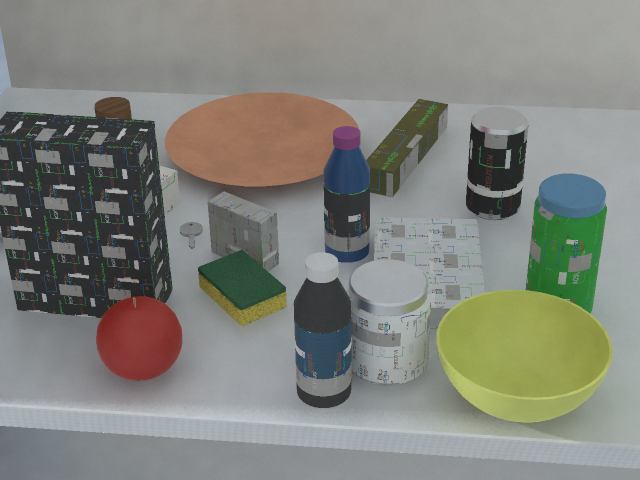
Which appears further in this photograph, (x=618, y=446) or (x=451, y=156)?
(x=451, y=156)

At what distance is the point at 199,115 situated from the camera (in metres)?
1.56

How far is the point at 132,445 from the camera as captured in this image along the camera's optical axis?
1.98 m

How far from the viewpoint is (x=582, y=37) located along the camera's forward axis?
1.59 meters

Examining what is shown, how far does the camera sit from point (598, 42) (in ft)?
5.22

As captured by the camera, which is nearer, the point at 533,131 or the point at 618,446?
the point at 618,446

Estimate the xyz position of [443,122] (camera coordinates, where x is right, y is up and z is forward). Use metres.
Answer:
(0.167, 0.159, 1.536)

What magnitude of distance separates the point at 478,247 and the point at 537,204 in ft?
0.44

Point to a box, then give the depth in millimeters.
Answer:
[406,146], 1441 millimeters

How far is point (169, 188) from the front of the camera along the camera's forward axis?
137.4 centimetres

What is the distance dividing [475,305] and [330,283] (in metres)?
0.18

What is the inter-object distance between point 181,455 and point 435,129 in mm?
787

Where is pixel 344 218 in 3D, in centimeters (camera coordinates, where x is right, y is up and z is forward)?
(2.7, 2.4, 126.0)

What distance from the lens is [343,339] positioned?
3.459 feet

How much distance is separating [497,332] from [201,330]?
1.008ft

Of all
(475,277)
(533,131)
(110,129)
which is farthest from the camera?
(533,131)

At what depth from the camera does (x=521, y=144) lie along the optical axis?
1.31m

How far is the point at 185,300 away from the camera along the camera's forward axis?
1238 mm
